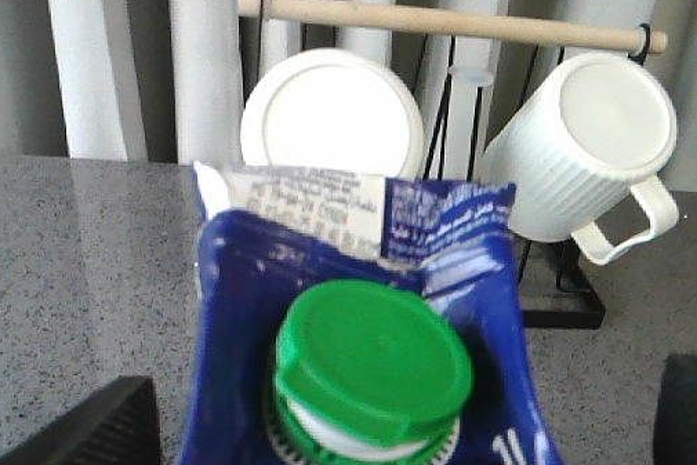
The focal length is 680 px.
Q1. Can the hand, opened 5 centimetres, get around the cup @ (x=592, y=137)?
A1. No.

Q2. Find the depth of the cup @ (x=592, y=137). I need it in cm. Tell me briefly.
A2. Roughly 34.3 centimetres from the viewpoint.

